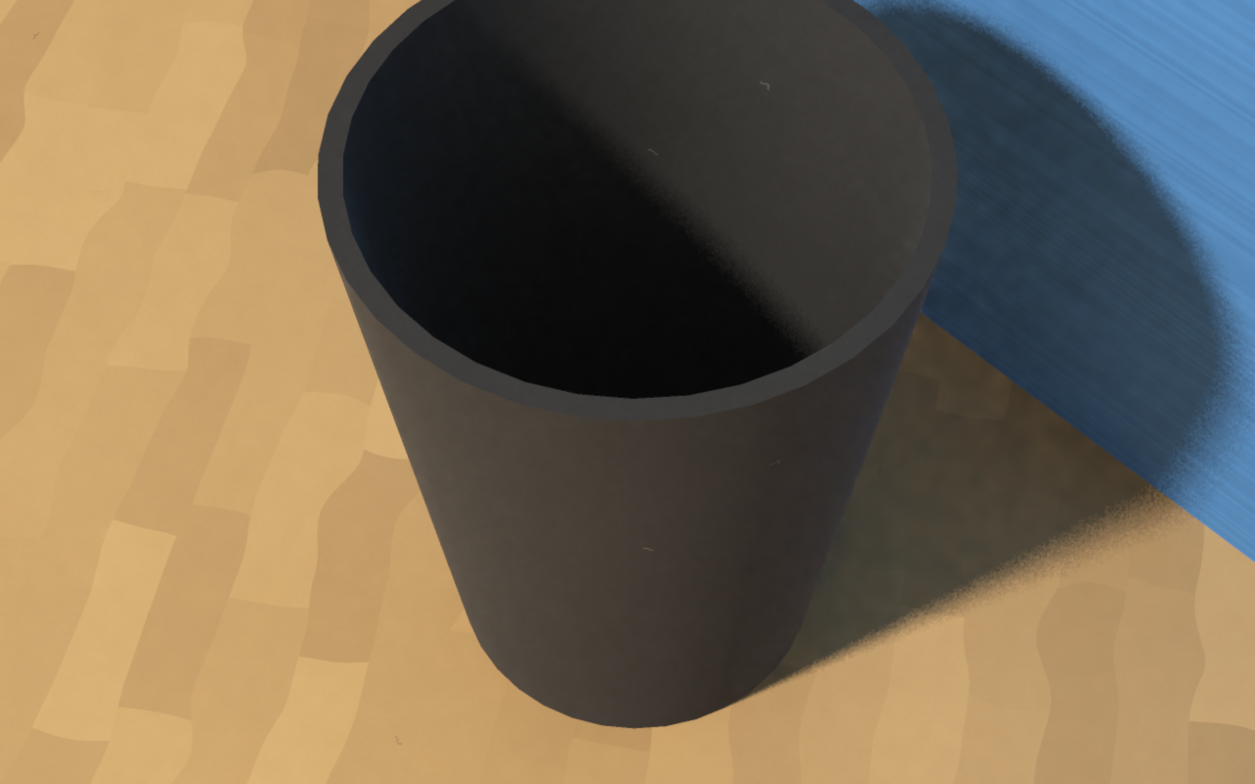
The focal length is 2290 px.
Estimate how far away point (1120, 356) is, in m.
0.347
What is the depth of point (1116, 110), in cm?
31.4
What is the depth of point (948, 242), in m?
0.363
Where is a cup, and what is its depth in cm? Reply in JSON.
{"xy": [636, 278], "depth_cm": 33.8}
